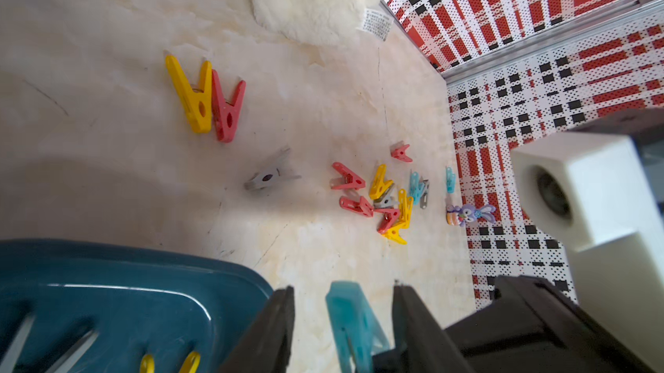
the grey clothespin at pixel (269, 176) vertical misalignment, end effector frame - 4 cm down
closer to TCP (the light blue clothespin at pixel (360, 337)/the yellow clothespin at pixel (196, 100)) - the light blue clothespin
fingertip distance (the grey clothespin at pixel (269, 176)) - 16 cm
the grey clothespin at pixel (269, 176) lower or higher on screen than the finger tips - higher
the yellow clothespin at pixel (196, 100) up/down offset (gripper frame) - 3 cm up
